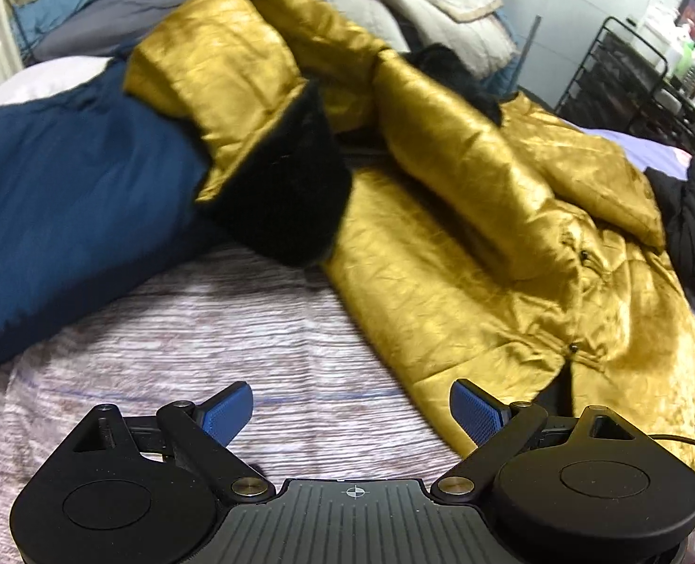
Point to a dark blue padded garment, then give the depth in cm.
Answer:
(61, 215), 18.0 cm

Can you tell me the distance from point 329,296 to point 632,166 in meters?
0.479

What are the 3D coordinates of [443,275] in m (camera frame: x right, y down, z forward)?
(0.073, -0.005, 0.261)

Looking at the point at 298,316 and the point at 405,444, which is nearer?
the point at 405,444

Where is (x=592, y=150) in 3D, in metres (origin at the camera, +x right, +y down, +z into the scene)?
(0.331, -0.183, 0.370)

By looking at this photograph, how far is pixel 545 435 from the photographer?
79 mm

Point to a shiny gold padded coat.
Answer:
(494, 243)

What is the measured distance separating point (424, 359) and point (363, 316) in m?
0.052

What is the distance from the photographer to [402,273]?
0.254 m

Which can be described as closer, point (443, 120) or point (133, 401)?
point (133, 401)

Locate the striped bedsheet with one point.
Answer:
[226,337]

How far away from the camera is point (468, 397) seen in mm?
121

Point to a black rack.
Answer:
[629,75]

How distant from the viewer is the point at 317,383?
230mm

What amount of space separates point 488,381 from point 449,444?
0.169ft

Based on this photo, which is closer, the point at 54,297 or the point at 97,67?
the point at 54,297

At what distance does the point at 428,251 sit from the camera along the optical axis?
0.893ft

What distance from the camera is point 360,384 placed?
0.233 m

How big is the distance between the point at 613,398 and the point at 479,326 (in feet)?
0.447

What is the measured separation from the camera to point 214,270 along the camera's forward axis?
0.867ft

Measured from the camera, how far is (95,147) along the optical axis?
21.4 cm
